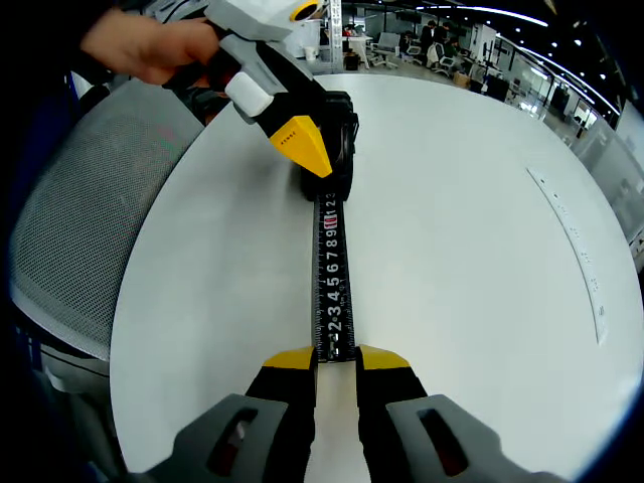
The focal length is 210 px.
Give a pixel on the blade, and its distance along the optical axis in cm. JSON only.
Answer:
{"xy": [332, 283], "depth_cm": 13.7}

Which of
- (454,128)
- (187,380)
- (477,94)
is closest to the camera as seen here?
(187,380)

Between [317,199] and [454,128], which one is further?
[454,128]

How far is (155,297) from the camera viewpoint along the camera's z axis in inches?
5.87

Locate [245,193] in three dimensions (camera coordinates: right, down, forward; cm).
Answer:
(-8.9, -5.5, 20.6)

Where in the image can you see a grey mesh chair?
(70,222)

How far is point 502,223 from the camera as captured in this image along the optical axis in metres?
0.170

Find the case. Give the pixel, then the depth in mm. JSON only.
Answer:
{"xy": [332, 151], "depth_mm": 152}

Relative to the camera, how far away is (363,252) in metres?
0.163

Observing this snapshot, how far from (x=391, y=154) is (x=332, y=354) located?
0.713 ft

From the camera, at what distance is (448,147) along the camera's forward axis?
0.239 metres

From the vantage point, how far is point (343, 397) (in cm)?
10.9

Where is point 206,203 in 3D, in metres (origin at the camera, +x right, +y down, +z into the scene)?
(-0.137, -0.047, 0.204)

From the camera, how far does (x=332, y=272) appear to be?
0.141 meters

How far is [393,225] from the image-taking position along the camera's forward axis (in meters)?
0.174

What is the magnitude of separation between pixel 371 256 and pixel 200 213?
18.0 cm

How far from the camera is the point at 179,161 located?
0.268 metres

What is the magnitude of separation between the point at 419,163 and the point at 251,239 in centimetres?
19.7

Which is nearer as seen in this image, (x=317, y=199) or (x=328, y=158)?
(x=328, y=158)

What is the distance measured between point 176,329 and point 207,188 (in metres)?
0.163
